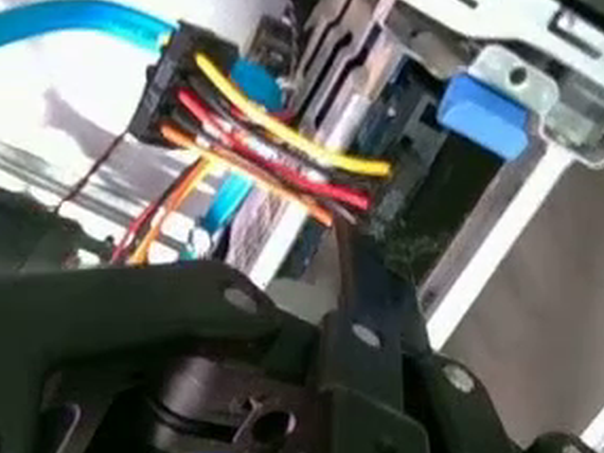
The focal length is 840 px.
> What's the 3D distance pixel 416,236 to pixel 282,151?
3.3 centimetres
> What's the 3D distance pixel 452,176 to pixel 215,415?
8.1 centimetres
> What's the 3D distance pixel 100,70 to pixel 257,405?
22.6 centimetres
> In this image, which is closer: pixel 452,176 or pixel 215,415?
pixel 215,415
